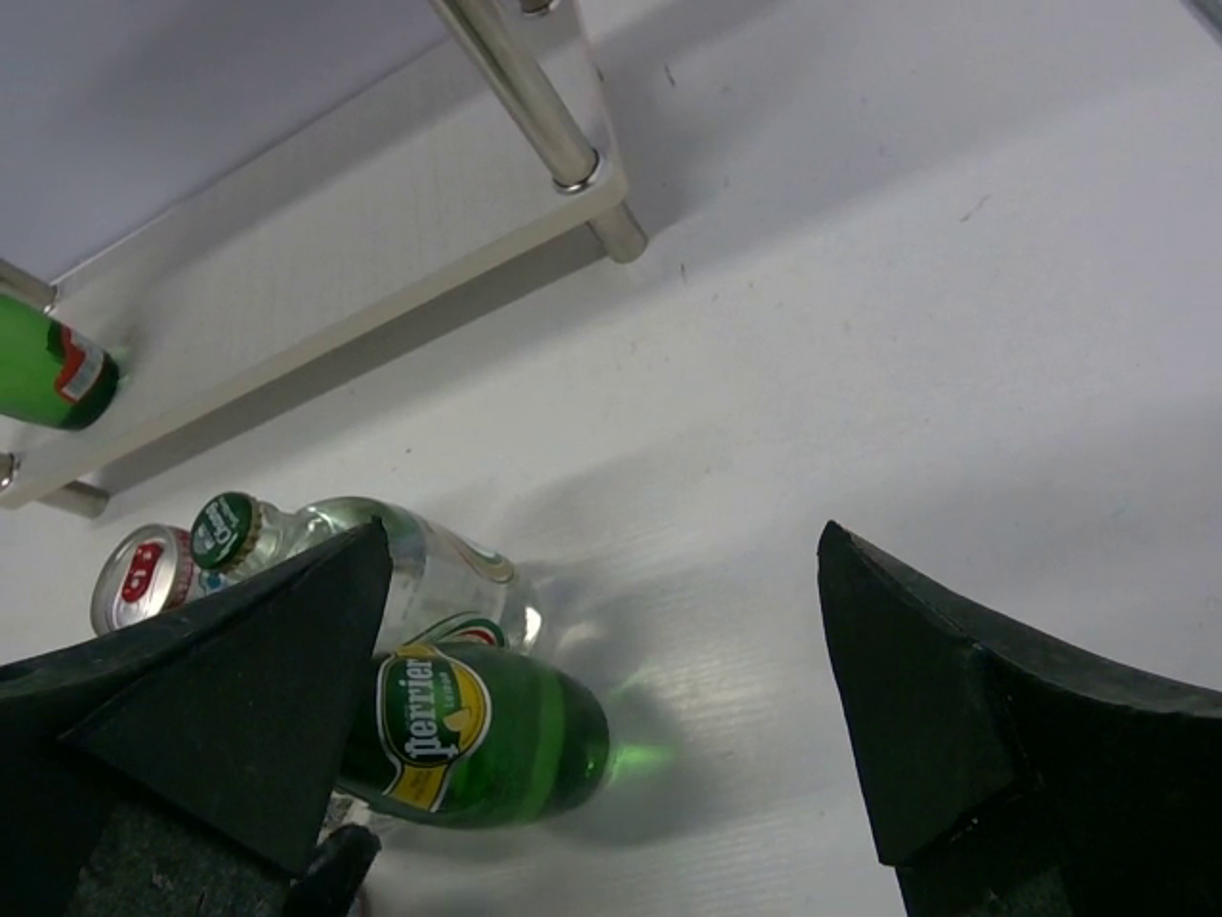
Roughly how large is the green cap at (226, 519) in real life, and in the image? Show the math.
Real span: about 2.5 cm
Edge pixels: (226, 493), (226, 568)
Span in the image = 568 - 493 = 75 px
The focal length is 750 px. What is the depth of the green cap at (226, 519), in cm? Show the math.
Distance = focal length * real span / span in the image = 750 * 2.5 / 75 = 25.0 cm
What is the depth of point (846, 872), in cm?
27.8
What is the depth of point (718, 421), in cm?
37.4
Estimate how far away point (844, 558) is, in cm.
13.2
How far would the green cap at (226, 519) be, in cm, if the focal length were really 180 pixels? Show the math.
Distance = focal length * real span / span in the image = 180 * 2.5 / 75 = 6.0 cm
